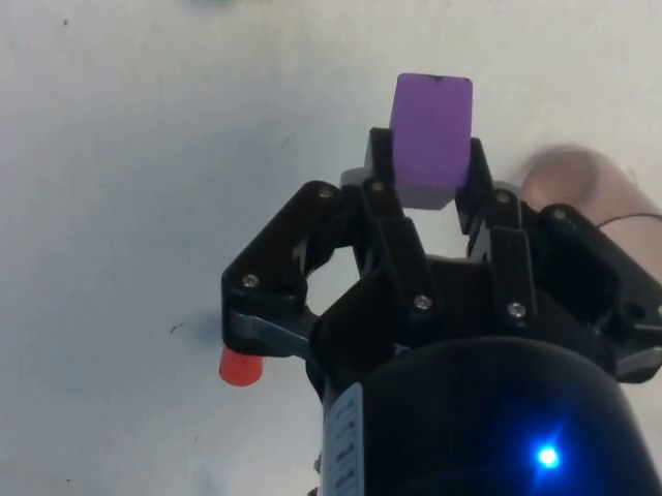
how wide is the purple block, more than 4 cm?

No.

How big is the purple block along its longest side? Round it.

Approximately 4 cm.

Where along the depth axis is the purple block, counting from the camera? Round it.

About 21 cm.

